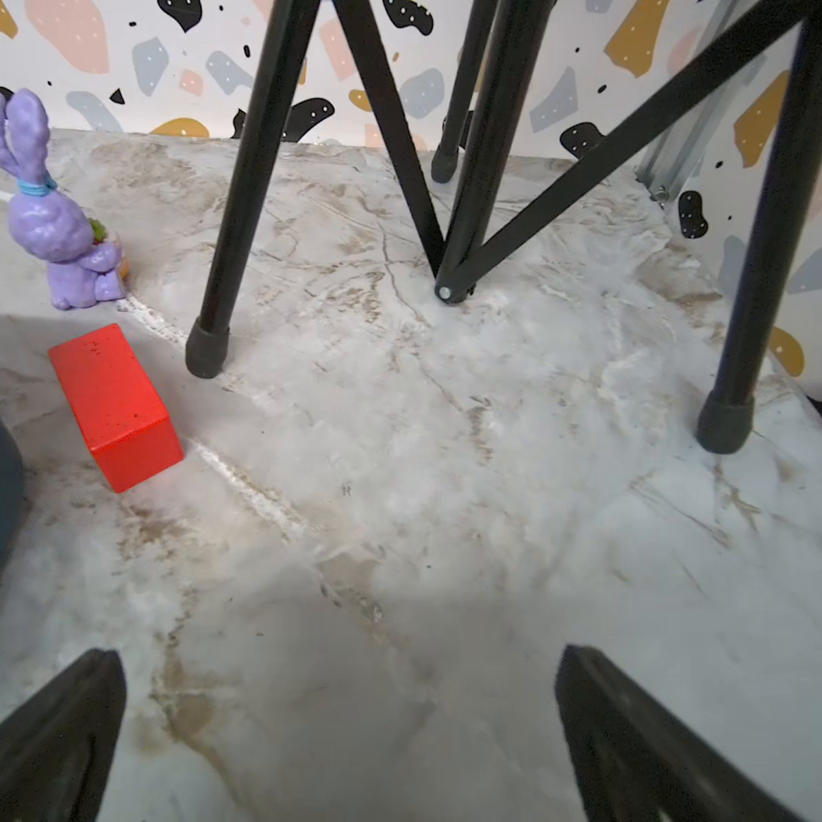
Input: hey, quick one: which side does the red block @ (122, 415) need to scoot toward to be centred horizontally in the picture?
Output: Right.
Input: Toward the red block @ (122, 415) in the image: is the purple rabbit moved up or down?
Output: Down.
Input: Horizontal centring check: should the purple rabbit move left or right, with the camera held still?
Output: Right.
